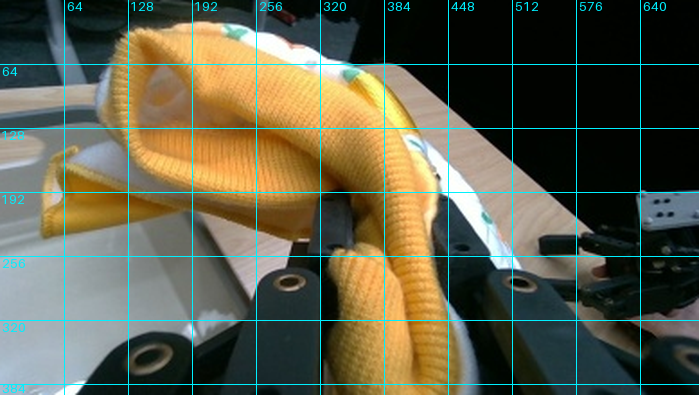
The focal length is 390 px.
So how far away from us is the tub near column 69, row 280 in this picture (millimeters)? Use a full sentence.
The z-distance from the camera to the tub near column 69, row 280 is 254 mm.
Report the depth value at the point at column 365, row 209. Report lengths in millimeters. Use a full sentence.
The depth of the point at column 365, row 209 is 96 mm.
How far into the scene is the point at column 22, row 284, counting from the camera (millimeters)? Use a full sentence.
Measured from the camera, the point at column 22, row 284 is 244 mm away.
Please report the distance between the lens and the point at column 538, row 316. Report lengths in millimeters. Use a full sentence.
By my estimate, the point at column 538, row 316 is 62 mm from the camera.
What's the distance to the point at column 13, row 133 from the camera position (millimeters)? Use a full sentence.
The depth of the point at column 13, row 133 is 228 mm.
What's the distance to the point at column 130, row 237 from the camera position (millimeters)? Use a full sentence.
Looking through the camera, the point at column 130, row 237 is about 287 mm away.
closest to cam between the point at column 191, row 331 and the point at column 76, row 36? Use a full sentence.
Comparing the point at column 191, row 331 and the point at column 76, row 36, the smaller distance from the camera belongs to the point at column 191, row 331.
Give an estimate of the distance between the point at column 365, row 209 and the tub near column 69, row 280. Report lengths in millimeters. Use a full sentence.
The actual distance between the point at column 365, row 209 and the tub near column 69, row 280 is close to 253 mm.
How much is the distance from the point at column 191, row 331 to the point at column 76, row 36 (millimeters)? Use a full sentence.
The estimated distance from the point at column 76, row 36 to the point at column 191, row 331 is 1709 mm.
